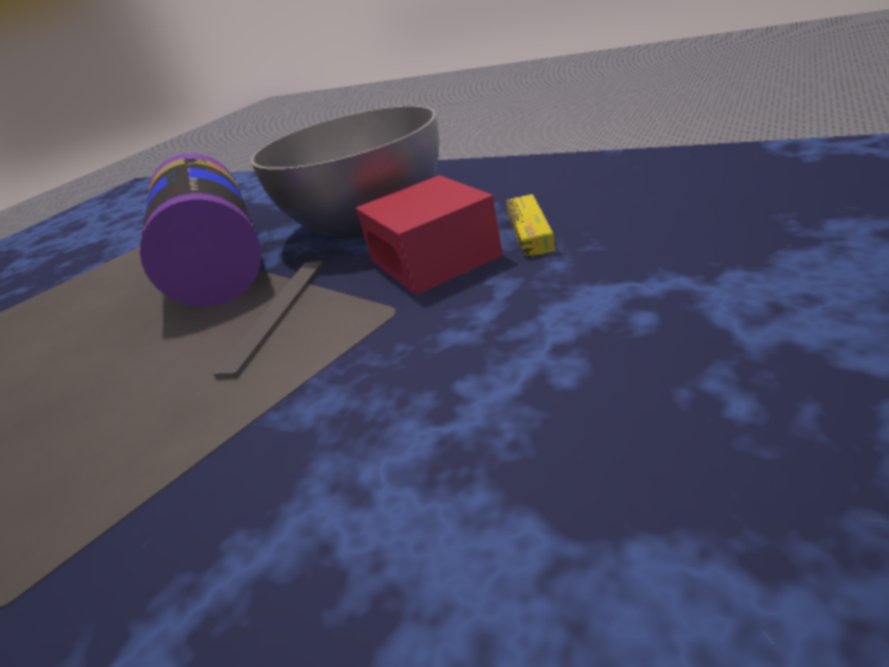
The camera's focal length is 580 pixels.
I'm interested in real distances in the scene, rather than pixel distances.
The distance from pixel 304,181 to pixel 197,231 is 3 inches.
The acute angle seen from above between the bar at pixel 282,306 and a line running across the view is 78 degrees.
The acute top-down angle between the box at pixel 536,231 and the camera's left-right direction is 87 degrees.
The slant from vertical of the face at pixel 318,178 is 4 degrees.
